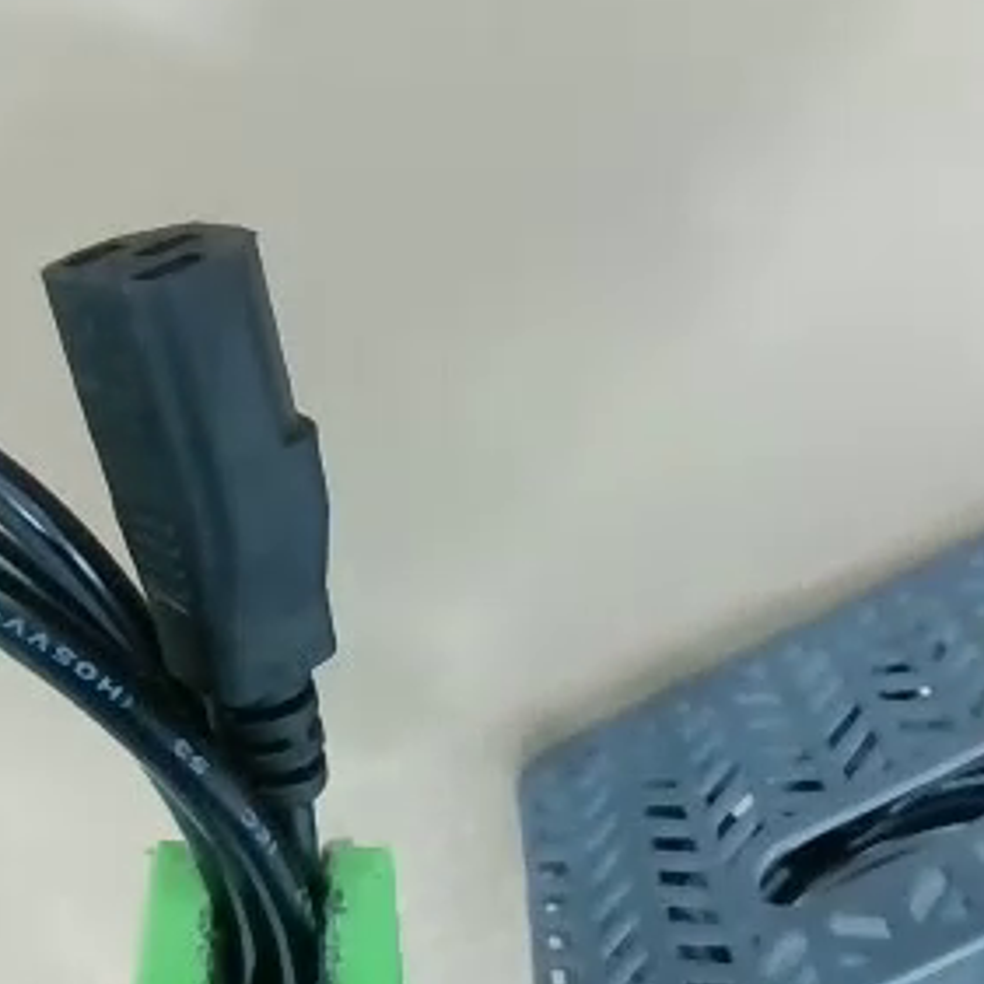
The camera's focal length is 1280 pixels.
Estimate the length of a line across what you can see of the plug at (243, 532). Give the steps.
Real span ≈ 1.9 cm
Edges: (138, 566), (328, 506)
Span in pixels = √((328 − 138)² + (566 − 506)²) = 199 px
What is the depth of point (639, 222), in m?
0.279
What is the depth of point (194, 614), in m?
0.118
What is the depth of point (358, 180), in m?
0.269
